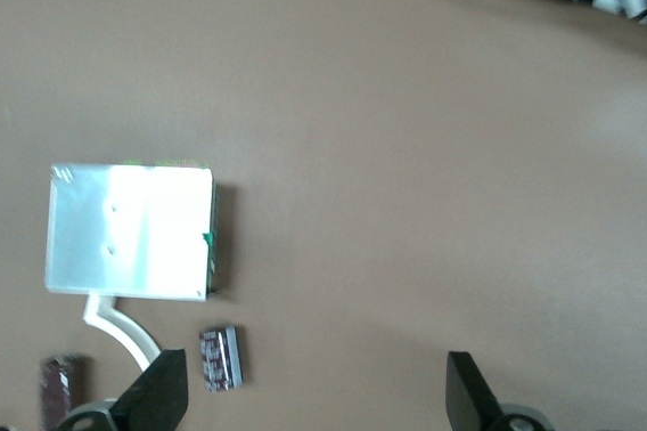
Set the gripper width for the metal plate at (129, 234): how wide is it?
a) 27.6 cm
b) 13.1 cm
b) 13.1 cm
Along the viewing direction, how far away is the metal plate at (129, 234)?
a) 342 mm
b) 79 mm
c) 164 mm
a) 342 mm
